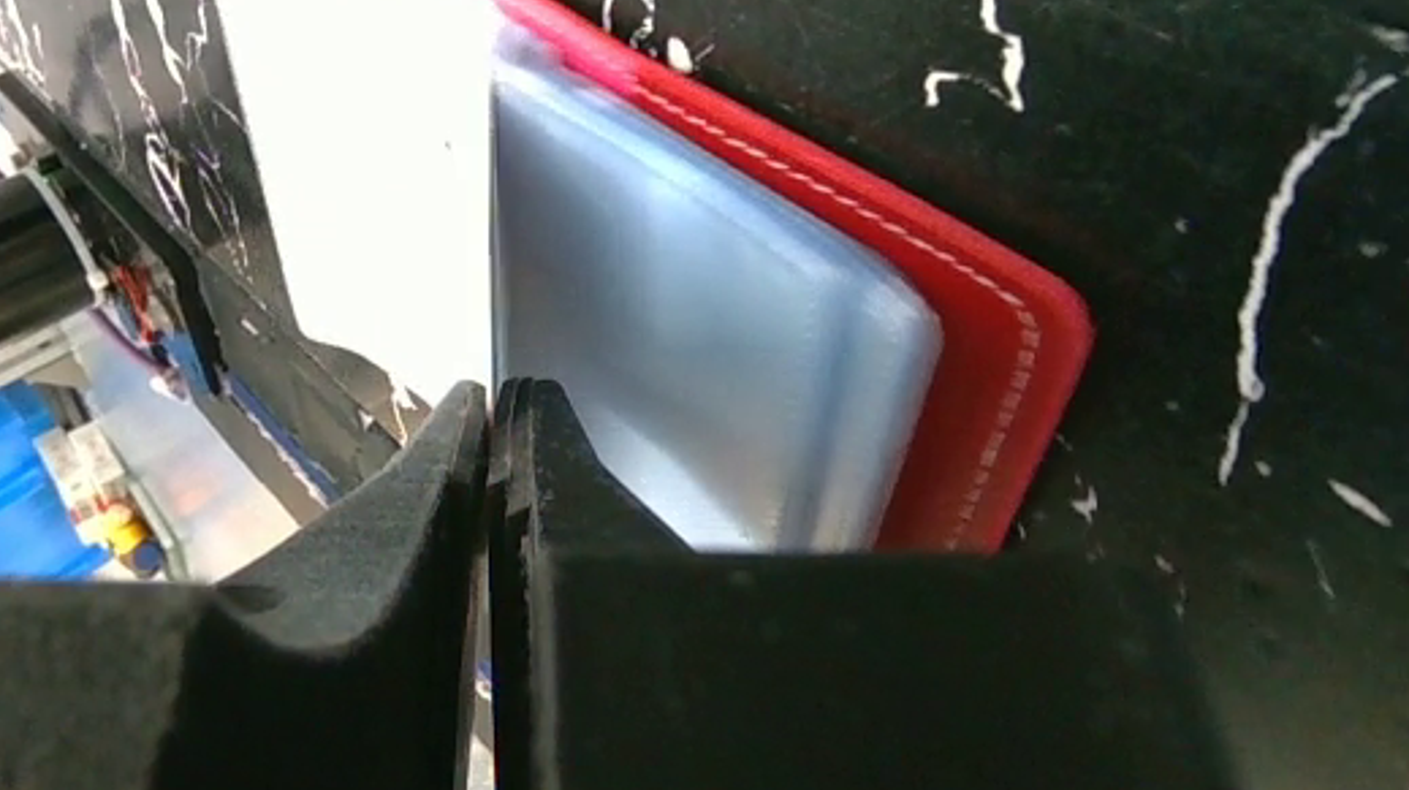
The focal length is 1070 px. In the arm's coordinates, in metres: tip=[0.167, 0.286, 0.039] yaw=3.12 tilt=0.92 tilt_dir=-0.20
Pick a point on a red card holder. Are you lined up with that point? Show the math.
Red card holder: at (1016, 327)
Where the gripper would land if lowered vertically: (564, 358)
Error right in the image ≈ 0.054 m
Error up in the image ≈ 0.042 m
Image right, in the arm's axes = (cos(yaw), sin(yaw)) = (cos(3.12), sin(3.12)) = (-1.000, 0.022)
Image up, in the arm's axes = (-sin(yaw), cos(yaw)) = (-0.022, -1.000)
Move = error right · image right + error up · image up = 0.054 · (-1.000, 0.022) + 0.042 · (-0.022, -1.000) = (-0.055, -0.041) m
New position = tip + move = (0.167, 0.286) + (-0.055, -0.041) = (0.112, 0.245) m
Distance to move = √((-0.055)² + (-0.041)²) = 0.069 m
Lined up (within 0.02 m)? 0.069 ≥ 0.02, so no
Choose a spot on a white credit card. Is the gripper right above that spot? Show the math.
White credit card: at (357, 50)
Where the gripper would land if lowered vertically: (564, 358)
Error right in the image ≈ -0.051 m
Error up in the image ≈ 0.027 m
Image right, in the arm's axes = (cos(yaw), sin(yaw)) = (cos(3.12), sin(3.12)) = (-1.000, 0.022)
Image up, in the arm's axes = (-sin(yaw), cos(yaw)) = (-0.022, -1.000)
Move = error right · image right + error up · image up = -0.051 · (-1.000, 0.022) + 0.027 · (-0.022, -1.000) = (0.050, -0.028) m
New position = tip + move = (0.167, 0.286) + (0.050, -0.028) = (0.217, 0.258) m
Distance to move = √(0.050² + (-0.028)²) = 0.057 m
Lined up (within 0.02 m)? 0.057 ≥ 0.02, so no
